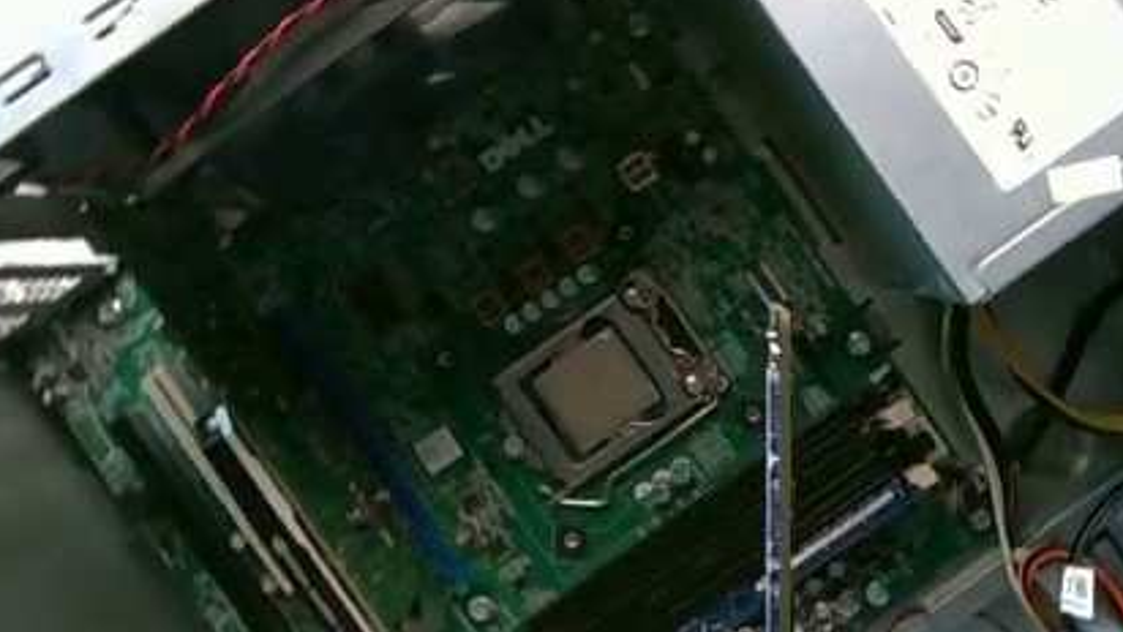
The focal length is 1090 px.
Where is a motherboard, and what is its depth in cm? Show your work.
Position in the image: (429, 420)
Opposite edges: (171, 569), (821, 260)
Span in the image = sqrt((821 - 171)**2 + (569 - 260)**2) = 720 px
Actual span ~ 24.5 cm
Depth = focal length * actual span / span in the image = 1090 * 24.5 / 720 = 37.1 cm
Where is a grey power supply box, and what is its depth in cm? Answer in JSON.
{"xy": [998, 36], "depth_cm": 22.6}
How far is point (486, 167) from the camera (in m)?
0.369
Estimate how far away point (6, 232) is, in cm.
27.7
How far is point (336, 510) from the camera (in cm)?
31.2
